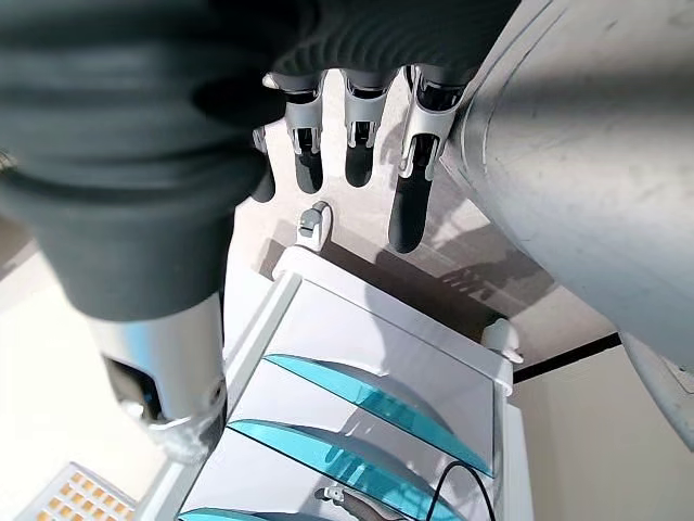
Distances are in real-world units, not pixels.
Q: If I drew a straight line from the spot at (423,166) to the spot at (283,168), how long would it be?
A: 73.7 cm.
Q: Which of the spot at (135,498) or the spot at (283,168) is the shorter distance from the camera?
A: The spot at (135,498).
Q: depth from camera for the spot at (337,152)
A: 73.7 cm.
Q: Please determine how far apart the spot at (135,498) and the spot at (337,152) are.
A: 69.5 cm.
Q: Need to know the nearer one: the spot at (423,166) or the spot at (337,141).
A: The spot at (423,166).
